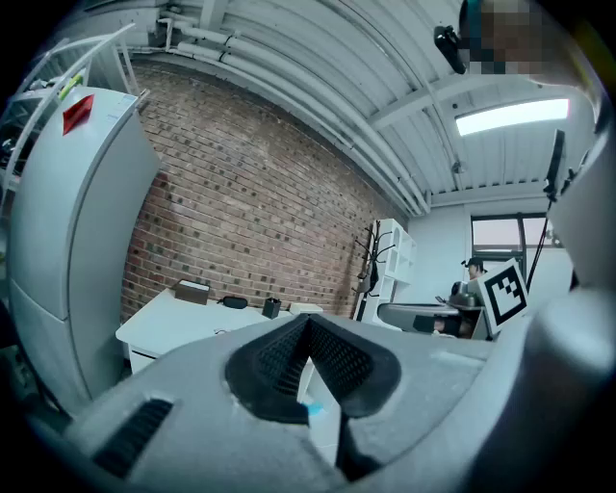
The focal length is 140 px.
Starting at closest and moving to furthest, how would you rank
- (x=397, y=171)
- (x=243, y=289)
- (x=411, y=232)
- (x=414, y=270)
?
1. (x=243, y=289)
2. (x=397, y=171)
3. (x=414, y=270)
4. (x=411, y=232)

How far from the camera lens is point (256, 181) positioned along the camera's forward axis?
1.041 metres

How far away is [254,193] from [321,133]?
108.7 centimetres

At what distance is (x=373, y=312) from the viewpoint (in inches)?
53.89

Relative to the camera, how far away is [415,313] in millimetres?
138

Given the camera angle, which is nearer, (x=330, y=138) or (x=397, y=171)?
(x=330, y=138)

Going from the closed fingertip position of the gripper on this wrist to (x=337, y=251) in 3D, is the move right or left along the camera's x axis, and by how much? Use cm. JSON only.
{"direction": "right", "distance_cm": 30.1}

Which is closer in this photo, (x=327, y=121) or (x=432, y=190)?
(x=327, y=121)

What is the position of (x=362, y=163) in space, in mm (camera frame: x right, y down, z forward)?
(717, -1056, 1710)

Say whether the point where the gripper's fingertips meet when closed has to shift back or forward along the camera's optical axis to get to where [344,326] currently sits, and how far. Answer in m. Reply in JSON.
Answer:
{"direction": "back", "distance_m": 0.022}

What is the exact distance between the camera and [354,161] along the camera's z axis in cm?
170.0

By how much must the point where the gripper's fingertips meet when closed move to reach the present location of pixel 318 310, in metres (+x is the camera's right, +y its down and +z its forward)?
(0.078, 0.510, 1.039)

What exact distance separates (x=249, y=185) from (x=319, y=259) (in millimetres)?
881

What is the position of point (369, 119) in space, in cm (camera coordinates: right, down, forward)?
(70.7, -142.8, 130.7)

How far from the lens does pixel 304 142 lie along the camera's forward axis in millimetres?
1280

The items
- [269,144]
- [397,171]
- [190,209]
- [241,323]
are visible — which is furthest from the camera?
[397,171]

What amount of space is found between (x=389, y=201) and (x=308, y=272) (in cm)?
186.8

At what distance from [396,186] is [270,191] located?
74.29 inches

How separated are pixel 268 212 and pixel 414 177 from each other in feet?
8.051

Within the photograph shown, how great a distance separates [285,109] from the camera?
1.152 metres

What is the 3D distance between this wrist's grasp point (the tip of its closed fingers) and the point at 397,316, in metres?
0.121

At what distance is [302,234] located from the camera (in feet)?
4.169

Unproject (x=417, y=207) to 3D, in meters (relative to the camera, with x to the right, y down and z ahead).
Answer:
(1.909, -0.626, 2.155)

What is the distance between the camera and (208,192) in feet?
2.805

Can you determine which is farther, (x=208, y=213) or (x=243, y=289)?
(x=243, y=289)

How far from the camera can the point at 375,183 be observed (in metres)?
1.962

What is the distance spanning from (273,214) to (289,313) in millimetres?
816
